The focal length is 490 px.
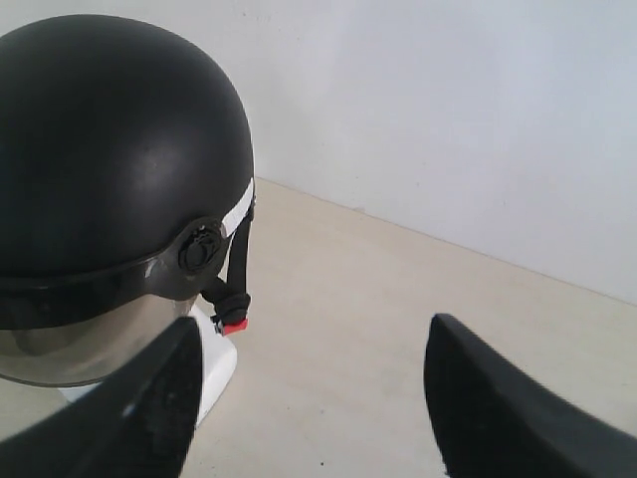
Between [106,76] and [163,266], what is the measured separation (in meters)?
0.123

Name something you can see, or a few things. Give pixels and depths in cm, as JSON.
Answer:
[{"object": "red buckle", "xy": [234, 327], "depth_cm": 45.1}]

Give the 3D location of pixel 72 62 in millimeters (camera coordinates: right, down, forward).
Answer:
(-151, -95, 306)

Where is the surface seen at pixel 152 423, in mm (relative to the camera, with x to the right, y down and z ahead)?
(-29, 36, 86)

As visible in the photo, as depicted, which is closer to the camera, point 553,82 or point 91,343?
point 91,343

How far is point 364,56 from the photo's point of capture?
67.4 centimetres

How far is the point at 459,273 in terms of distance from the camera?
0.743 meters

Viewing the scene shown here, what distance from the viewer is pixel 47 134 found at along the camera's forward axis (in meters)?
0.280

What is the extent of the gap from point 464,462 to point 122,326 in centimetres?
27.3

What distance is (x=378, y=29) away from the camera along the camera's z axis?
0.643 meters

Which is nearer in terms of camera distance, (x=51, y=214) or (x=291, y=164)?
(x=51, y=214)

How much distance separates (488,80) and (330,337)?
0.381m

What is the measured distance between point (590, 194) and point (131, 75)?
57.5cm

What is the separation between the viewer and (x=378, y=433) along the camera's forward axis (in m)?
0.539

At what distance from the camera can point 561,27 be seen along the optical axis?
543 millimetres

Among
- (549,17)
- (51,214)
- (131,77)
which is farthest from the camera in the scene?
(549,17)

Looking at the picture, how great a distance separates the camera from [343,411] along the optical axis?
21.93 inches

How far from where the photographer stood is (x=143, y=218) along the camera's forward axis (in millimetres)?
296
